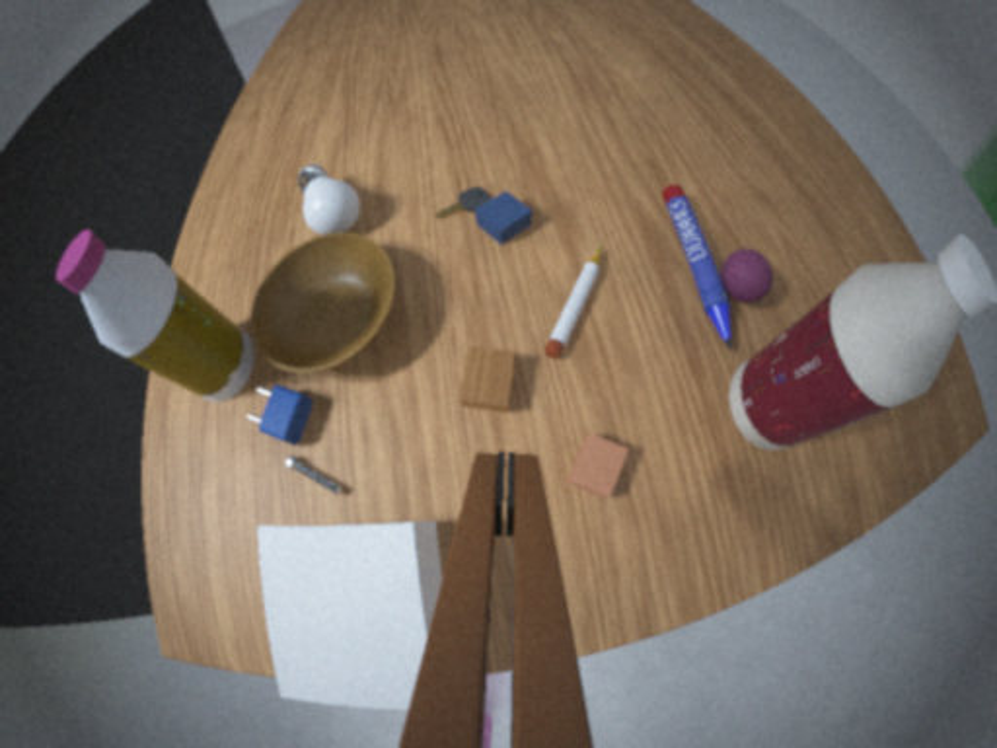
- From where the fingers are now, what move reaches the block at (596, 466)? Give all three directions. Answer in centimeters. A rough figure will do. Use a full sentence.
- Using the gripper's own axes, the move from the fingertips to the block at (596, 466) is 5 cm right, 7 cm down and 9 cm forward.
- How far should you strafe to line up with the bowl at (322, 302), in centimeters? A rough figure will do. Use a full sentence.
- To be in line with the bowl at (322, 302), the fingertips should slide 13 cm left.
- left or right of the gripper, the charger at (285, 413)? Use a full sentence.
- To reach the charger at (285, 413), the hand has to go left.
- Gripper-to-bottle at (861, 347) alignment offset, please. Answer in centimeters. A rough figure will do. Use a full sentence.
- In the wrist camera view, aligning the jaws with the bottle at (861, 347) takes a move of 15 cm right and 3 cm up.
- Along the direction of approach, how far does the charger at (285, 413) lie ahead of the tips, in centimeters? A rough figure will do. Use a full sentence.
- The remaining forward travel before the fingers are even with the charger at (285, 413) is 10 cm.
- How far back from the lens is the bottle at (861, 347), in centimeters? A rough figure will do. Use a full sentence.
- The bottle at (861, 347) sits 12 cm from the camera.
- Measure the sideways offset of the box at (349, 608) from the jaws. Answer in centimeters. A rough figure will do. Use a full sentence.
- The side-to-side move that centers the gripper on the box at (349, 608) is 7 cm left.
